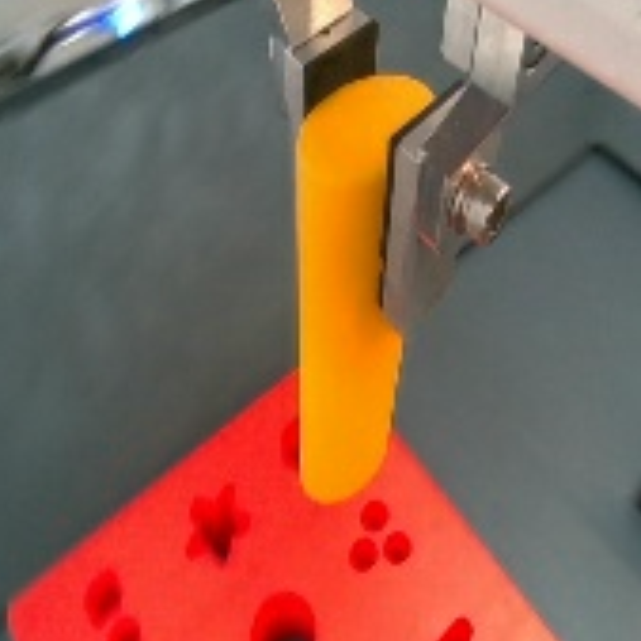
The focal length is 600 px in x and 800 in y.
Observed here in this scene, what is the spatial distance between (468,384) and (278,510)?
18.0 cm

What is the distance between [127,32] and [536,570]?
1.271 feet

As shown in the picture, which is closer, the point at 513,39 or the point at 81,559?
the point at 513,39

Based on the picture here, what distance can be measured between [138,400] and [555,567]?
0.963 feet

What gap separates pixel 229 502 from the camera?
1.218ft

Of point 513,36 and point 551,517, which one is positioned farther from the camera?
point 551,517

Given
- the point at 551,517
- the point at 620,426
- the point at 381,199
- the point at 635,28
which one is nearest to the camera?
the point at 635,28

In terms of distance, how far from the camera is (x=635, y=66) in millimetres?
63

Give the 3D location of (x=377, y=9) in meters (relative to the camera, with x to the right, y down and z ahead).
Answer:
(0.046, -0.186, 0.486)

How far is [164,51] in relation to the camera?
41.8 cm

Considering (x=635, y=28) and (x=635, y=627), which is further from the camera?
(x=635, y=627)

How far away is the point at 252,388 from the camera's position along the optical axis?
0.448 metres

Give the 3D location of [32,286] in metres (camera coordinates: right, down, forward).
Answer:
(-0.184, -0.016, 0.382)

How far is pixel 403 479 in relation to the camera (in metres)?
0.361

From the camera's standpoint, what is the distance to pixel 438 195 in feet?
0.361

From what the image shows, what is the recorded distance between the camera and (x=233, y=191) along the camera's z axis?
439 mm

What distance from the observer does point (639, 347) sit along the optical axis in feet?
1.541

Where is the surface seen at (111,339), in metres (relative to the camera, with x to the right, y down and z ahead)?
(-0.141, 0.010, 0.404)

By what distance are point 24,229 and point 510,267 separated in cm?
38.1

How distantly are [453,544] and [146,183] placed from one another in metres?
0.268

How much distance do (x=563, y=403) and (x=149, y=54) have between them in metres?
0.353

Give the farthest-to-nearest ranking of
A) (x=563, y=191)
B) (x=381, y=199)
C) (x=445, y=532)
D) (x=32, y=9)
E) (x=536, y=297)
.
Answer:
1. (x=32, y=9)
2. (x=563, y=191)
3. (x=536, y=297)
4. (x=445, y=532)
5. (x=381, y=199)

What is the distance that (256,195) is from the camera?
1.463 ft
